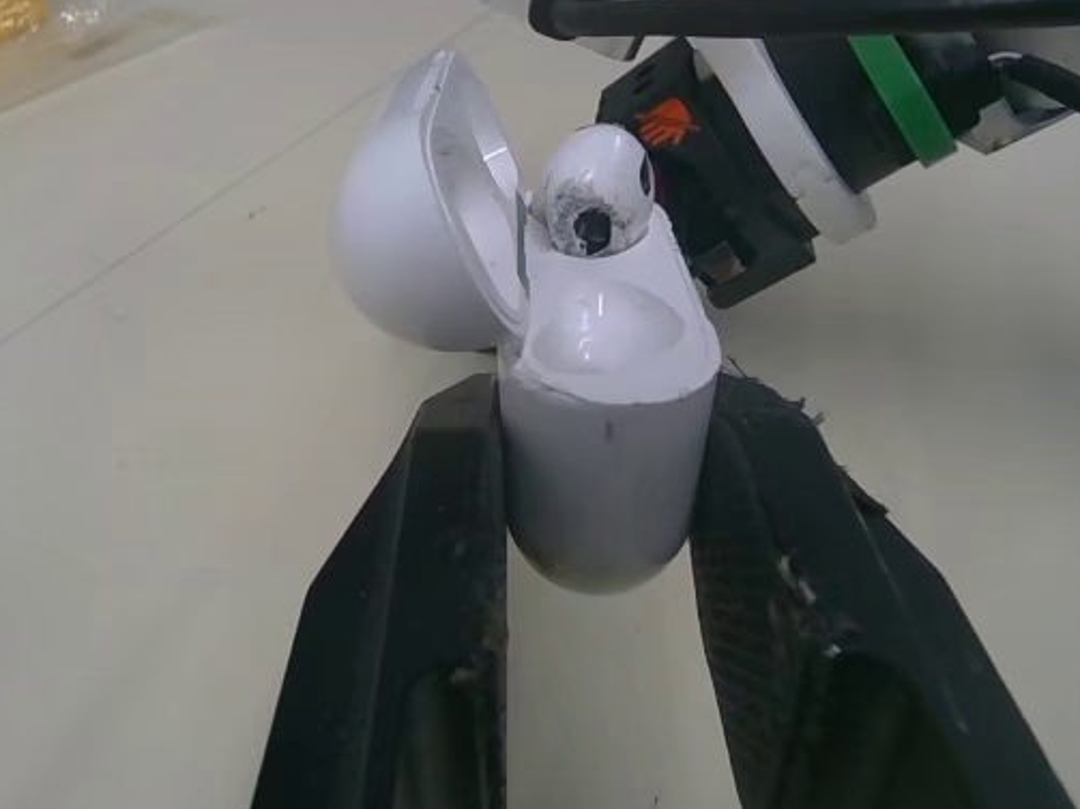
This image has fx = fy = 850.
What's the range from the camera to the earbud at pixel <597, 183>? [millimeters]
86 millimeters, roughly.
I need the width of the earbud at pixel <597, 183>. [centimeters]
Best guess: 1.1 centimeters.
